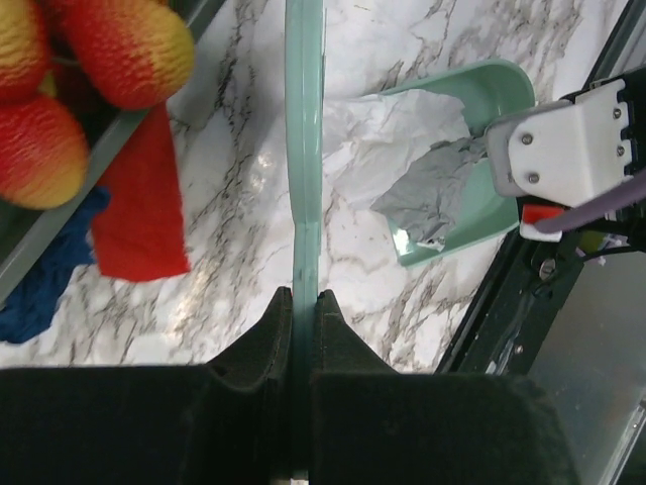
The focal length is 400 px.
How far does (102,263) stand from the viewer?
220 millimetres

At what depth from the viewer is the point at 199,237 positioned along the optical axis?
24.8cm

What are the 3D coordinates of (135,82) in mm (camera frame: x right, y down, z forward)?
(-64, -56, 132)

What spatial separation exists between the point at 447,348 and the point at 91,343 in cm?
31.3

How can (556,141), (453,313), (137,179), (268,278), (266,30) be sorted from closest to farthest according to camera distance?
(556,141) → (137,179) → (266,30) → (268,278) → (453,313)

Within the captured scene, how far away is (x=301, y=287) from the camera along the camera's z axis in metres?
0.12

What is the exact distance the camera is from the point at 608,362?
1.938 feet

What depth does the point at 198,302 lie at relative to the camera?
257 millimetres

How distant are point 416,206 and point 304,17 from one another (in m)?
0.23

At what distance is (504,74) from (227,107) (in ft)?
0.67

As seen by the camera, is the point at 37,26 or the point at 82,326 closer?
the point at 37,26

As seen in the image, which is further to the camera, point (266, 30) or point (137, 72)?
point (266, 30)

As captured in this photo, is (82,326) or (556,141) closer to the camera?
(556,141)

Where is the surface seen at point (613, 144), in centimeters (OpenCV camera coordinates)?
(15.0, -5.3, 20.4)

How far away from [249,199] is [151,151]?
66 mm

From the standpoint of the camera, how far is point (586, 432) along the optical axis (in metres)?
0.60

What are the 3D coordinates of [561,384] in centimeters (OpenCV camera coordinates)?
(32.0, 18.6, 53.0)

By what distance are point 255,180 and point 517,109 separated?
0.688 ft

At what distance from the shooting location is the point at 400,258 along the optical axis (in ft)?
1.11

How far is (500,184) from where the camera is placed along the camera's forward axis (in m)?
0.21

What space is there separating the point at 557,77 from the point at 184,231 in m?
0.39

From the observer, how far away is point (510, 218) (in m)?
0.33

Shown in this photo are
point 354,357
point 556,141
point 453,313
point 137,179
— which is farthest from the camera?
point 453,313
